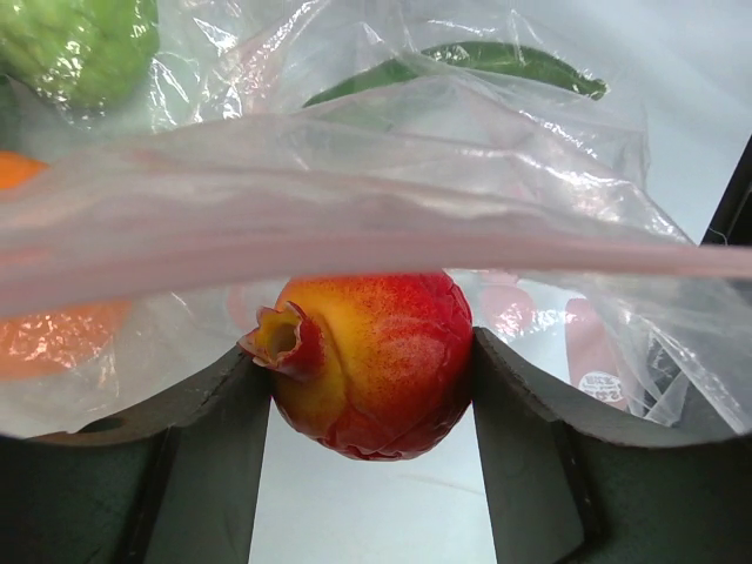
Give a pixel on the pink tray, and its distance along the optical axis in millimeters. No pink tray in this image.
